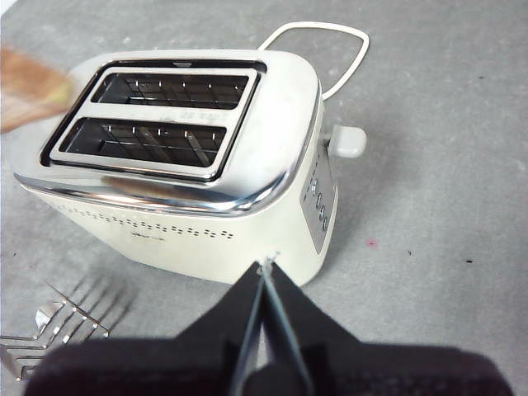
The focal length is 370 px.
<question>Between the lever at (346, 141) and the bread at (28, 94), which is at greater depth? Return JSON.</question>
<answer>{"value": "lever"}</answer>
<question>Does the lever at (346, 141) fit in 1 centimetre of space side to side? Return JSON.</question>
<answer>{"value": false}</answer>
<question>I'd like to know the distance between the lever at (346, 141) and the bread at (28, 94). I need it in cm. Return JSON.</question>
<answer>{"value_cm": 22.1}</answer>
